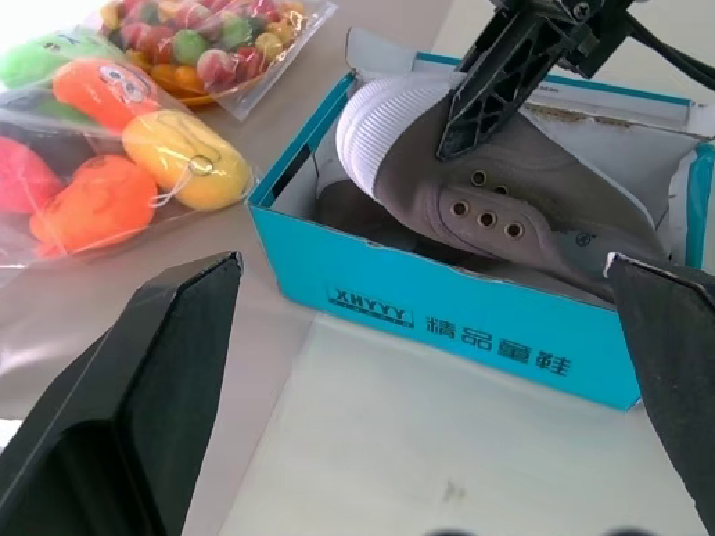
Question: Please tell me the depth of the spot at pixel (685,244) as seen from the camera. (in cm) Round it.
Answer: 25 cm from the camera.

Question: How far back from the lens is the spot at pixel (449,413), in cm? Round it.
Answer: Estimated at 29 cm.

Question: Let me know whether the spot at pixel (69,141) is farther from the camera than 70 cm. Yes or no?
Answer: No.

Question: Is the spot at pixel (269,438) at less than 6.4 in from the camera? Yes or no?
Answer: No.

